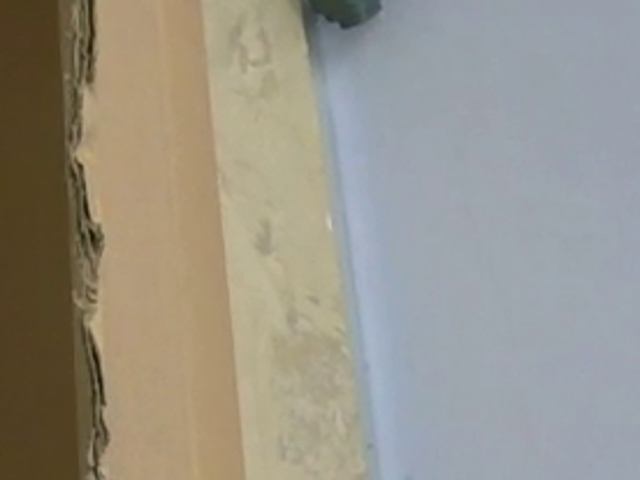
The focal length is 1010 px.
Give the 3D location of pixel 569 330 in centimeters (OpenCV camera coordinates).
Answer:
(15.2, 5.9, 67.4)

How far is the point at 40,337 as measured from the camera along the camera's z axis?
1.479ft

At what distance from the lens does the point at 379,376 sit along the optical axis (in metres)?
0.751

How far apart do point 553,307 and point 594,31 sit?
0.169m

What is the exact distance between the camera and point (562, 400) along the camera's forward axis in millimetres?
680

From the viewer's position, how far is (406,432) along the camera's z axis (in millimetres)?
746

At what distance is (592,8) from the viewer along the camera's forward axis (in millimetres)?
655

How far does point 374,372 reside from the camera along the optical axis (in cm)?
74.8

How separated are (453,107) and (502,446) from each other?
22.9cm

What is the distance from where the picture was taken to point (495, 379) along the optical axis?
70.6 centimetres

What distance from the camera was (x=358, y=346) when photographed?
739mm

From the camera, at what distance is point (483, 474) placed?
28.15 inches

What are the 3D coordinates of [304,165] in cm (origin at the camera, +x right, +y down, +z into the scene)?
(-1.4, -5.0, 71.3)

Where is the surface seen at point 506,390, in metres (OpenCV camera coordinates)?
(0.120, 0.102, 0.702)

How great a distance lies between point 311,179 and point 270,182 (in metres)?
0.042

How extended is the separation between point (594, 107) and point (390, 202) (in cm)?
15.1

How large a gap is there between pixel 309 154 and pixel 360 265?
0.092 m
